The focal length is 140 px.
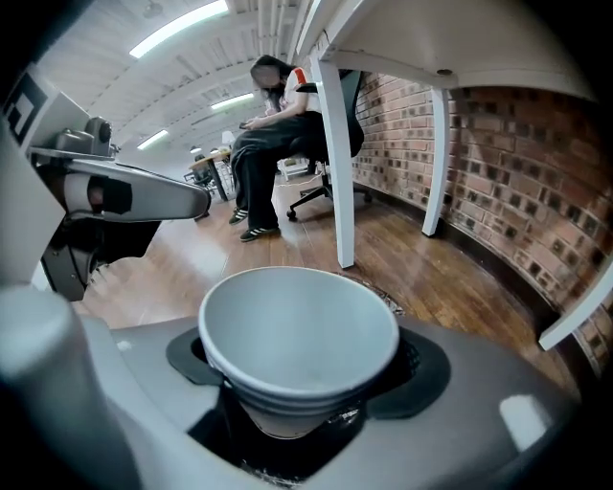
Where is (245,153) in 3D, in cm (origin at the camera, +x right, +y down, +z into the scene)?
(-32.5, -45.5, 67.9)

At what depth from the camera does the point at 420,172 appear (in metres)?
0.60

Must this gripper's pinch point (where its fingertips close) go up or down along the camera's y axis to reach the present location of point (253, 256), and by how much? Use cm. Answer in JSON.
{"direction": "down", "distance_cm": 4.4}

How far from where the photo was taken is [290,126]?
0.65 m

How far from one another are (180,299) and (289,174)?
95.92 inches

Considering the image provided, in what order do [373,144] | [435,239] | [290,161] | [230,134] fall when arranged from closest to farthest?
[435,239] < [373,144] < [230,134] < [290,161]

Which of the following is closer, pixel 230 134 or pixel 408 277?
pixel 408 277

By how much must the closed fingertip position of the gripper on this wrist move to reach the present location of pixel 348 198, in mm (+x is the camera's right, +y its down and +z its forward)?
(126, -167, 292)

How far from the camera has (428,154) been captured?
50.6 centimetres

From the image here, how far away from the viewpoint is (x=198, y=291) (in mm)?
567

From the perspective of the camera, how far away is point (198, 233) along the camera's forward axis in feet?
3.92

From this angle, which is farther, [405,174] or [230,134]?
[230,134]

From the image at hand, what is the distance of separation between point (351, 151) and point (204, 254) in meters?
1.19

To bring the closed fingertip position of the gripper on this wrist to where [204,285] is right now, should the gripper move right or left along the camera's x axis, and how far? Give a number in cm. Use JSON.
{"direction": "left", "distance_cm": 48.4}

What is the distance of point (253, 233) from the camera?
85.7 cm

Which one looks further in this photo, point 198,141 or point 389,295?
point 198,141

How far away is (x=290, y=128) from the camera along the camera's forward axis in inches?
25.65

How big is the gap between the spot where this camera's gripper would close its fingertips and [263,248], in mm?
708

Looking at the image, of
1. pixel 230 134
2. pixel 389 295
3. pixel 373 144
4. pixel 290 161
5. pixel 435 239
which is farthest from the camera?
pixel 290 161

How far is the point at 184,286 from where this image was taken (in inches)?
23.81

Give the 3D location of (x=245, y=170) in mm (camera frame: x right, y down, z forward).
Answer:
(-333, -371, 720)

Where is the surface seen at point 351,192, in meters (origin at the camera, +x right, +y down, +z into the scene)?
(0.129, -0.130, 0.392)

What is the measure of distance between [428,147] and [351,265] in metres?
0.67

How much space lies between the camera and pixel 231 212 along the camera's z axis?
1.50m

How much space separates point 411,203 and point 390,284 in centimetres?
56.3

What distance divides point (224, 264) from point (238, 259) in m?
0.08

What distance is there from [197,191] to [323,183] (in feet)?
3.45
